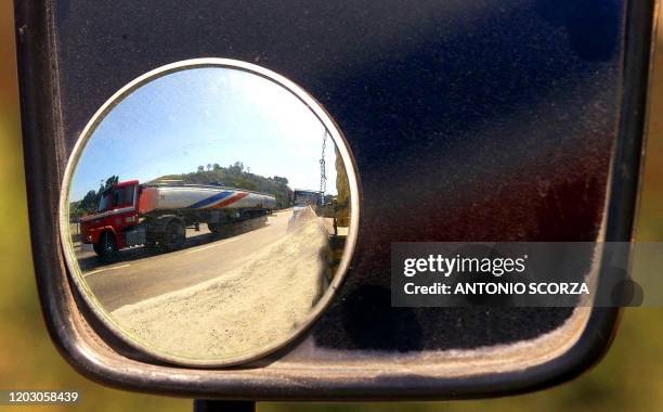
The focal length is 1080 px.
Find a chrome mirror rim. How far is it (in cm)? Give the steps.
Position in the image: (80, 149)
Edge pixels: (113, 331), (303, 90)
Size in pixels = sqrt((303 - 113)^2 + (331 - 90)^2) = 307 px
Physical size: about 9.7 cm
Depth = focal length * physical size / size in pixels = 1080 * 9.7 / 307 = 34.1 cm
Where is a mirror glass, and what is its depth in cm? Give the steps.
Position in the image: (208, 211)
Edge pixels: (169, 359), (247, 64)
Size in pixels = sqrt((247 - 169)^2 + (359 - 64)^2) = 305 px
Physical size: about 9.4 cm
Depth = focal length * physical size / size in pixels = 1080 * 9.4 / 305 = 33.3 cm
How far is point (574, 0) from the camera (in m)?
0.326
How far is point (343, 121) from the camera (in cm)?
33.4
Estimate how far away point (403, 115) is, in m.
0.335
